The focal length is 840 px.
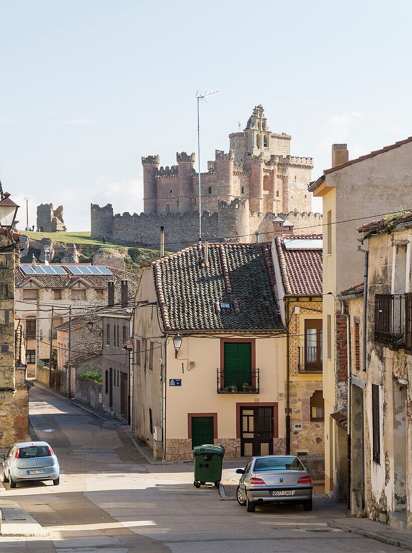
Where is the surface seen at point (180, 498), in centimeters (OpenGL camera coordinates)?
(-64, -549, -2069)

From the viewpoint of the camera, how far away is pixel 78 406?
48.8 meters

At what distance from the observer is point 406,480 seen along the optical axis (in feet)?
47.1

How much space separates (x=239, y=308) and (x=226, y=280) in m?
1.59

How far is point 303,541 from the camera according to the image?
42.7 feet

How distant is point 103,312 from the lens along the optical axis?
146 ft

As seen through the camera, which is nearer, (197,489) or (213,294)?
(197,489)

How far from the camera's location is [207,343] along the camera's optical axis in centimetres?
2825

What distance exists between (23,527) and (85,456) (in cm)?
1498

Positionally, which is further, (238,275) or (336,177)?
(238,275)

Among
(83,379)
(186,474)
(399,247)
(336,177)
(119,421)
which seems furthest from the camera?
(83,379)

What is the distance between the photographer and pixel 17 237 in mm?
19938

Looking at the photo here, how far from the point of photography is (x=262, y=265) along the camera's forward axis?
31312mm

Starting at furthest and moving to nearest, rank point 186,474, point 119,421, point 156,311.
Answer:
point 119,421
point 156,311
point 186,474

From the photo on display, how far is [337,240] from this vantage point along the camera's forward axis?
2152 cm

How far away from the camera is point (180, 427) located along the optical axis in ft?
91.6

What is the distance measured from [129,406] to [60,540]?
27499 millimetres

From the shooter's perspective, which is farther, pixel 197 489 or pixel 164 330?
pixel 164 330

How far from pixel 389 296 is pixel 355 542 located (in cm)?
411

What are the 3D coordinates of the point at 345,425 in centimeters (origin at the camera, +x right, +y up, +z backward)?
(323, -344, -1936)

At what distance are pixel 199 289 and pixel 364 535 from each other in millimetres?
17114

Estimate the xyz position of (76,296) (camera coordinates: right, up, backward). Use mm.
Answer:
(-11094, -1738, -71375)

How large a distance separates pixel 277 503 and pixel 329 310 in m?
6.45
